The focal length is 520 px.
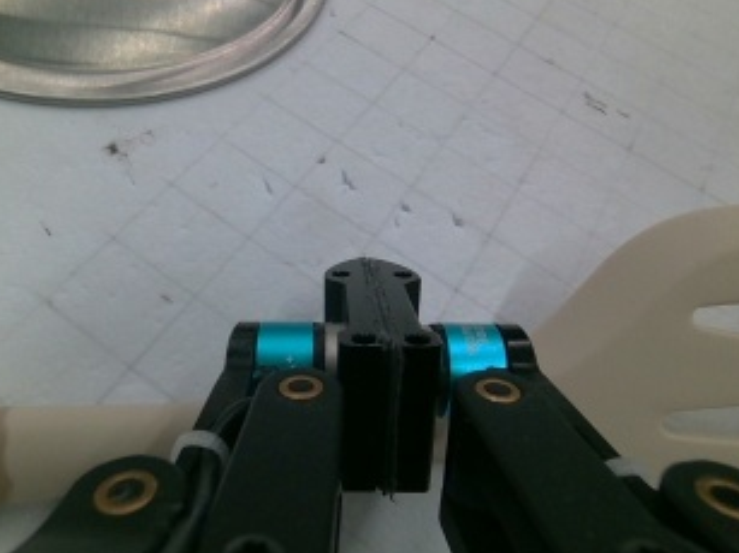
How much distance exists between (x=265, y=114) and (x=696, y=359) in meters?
0.113

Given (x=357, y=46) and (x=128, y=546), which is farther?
(x=357, y=46)

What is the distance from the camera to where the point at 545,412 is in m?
0.065

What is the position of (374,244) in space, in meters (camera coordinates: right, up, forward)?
(0.001, 0.008, 0.130)

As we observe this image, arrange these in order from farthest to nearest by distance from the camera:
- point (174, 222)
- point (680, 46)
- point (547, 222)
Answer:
point (680, 46), point (547, 222), point (174, 222)

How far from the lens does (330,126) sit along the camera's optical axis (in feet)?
0.475

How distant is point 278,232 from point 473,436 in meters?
0.076

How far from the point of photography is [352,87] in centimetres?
15.4

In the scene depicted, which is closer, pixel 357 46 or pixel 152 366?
pixel 152 366

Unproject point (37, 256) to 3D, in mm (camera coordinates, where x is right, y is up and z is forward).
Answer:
(-72, 5, 107)

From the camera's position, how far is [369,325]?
0.254 feet

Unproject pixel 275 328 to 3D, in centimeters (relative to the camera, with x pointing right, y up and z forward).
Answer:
(-1.4, -0.8, 7.9)

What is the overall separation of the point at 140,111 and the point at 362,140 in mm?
59

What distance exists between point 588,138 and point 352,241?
87mm

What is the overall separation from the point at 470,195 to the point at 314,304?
2.17 inches

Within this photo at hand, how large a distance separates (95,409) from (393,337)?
51 mm

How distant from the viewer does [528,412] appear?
6.5 cm

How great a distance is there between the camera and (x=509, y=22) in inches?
7.37

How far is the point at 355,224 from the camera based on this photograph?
131 mm

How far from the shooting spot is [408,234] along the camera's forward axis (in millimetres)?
133

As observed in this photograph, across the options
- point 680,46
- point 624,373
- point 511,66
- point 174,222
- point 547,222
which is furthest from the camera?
point 680,46

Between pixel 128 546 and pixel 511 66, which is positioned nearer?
pixel 128 546

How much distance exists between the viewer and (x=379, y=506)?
0.100m
